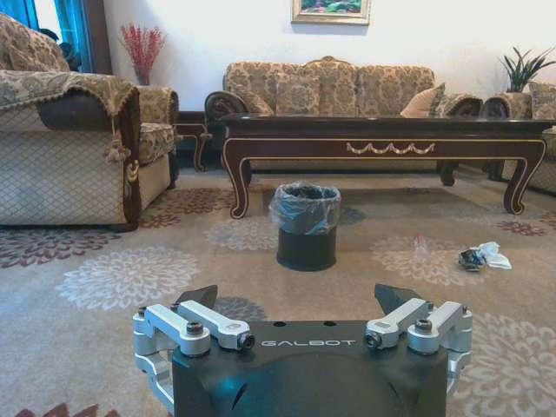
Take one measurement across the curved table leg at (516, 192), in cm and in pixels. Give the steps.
Physical size ~ 29.4 cm
Edges: (510, 213), (527, 161)
Size in pixels = sqrt((527 - 510)**2 + (213 - 161)**2) = 55 px
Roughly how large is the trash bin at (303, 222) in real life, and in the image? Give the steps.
Physical size ~ 32.9 cm
Edges: (301, 270), (306, 183)
Size in pixels = sqrt((306 - 301)**2 + (270 - 183)**2) = 87 px
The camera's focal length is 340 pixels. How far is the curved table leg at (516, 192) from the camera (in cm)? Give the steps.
Depth = focal length * physical size / size in pixels = 340 * 29.4 / 55 = 181.7 cm
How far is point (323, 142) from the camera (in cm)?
171.1
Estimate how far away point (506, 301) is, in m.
1.048
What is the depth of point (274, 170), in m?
2.930
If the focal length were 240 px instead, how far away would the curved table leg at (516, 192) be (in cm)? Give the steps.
Depth = focal length * physical size / size in pixels = 240 * 29.4 / 55 = 128.3 cm
